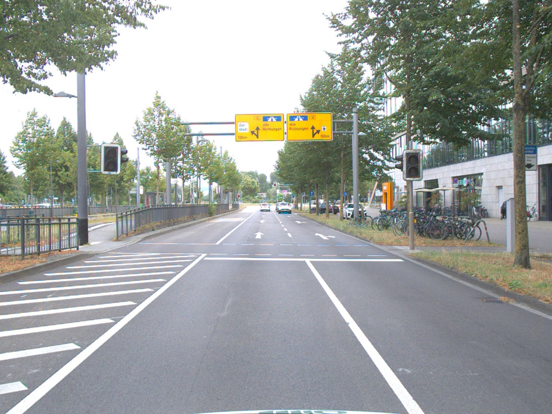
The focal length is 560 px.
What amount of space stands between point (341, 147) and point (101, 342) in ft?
123

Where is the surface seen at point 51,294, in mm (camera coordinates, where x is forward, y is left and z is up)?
(9171, 3696, -1373)

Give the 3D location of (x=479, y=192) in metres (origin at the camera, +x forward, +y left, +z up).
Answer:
(47.16, -17.18, 1.18)

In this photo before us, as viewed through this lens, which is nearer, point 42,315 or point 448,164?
point 42,315

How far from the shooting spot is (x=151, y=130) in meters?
31.1

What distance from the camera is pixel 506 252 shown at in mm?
15503

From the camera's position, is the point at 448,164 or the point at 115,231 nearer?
the point at 115,231

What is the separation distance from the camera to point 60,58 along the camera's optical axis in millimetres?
10802

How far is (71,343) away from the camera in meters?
5.99

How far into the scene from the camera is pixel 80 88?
18786 millimetres

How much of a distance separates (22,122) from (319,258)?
33.0 meters

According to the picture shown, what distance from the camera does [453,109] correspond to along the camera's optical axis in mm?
23072

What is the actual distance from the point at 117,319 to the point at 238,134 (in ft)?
97.6

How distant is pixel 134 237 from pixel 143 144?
10.8 metres

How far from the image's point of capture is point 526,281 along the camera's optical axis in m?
9.77

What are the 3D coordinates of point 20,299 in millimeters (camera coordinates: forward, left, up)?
(8665, 3972, -1381)

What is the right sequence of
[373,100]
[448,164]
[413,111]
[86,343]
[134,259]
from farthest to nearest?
[448,164] → [373,100] → [413,111] → [134,259] → [86,343]

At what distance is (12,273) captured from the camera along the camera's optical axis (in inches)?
424

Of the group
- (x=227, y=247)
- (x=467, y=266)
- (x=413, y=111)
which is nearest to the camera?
(x=467, y=266)

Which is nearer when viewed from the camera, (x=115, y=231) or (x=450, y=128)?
(x=450, y=128)

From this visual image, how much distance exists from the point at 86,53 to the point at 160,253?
7172mm

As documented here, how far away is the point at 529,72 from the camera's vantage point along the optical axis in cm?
1267

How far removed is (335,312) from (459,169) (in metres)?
48.8
